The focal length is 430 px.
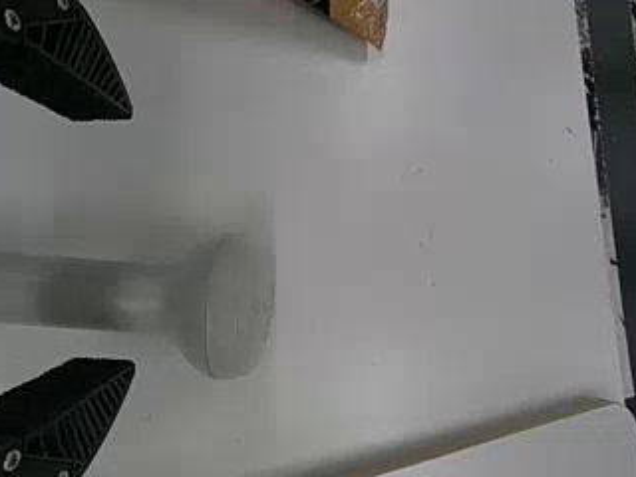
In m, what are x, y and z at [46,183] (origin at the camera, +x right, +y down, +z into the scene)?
(-0.139, -0.028, 0.211)

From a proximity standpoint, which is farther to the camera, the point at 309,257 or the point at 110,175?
the point at 309,257

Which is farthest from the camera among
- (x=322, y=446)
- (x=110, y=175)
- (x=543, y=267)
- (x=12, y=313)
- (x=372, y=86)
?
(x=543, y=267)

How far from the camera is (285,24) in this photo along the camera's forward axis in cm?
29.1

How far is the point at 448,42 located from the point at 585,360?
300 mm

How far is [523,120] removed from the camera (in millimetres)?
395

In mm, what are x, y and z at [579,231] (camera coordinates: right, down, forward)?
(240, -7, 412)

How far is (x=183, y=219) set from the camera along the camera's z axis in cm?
24.4

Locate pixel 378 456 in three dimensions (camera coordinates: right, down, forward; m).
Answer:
(0.039, 0.143, 0.285)

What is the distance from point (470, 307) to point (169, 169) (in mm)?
240

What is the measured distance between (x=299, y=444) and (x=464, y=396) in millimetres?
135

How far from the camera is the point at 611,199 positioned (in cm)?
177.3

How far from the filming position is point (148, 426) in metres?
0.222

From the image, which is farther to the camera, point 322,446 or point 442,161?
point 442,161

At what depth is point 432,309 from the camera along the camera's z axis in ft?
1.051

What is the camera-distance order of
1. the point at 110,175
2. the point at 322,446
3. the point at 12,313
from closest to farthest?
the point at 12,313 → the point at 110,175 → the point at 322,446

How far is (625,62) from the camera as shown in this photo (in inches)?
76.63

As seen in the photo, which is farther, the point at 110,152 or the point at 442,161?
the point at 442,161

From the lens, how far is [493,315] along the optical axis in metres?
0.348

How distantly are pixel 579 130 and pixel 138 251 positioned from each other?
421 millimetres

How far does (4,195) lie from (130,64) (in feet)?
0.323

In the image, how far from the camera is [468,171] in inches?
13.96

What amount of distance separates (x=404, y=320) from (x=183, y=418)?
15.9 cm
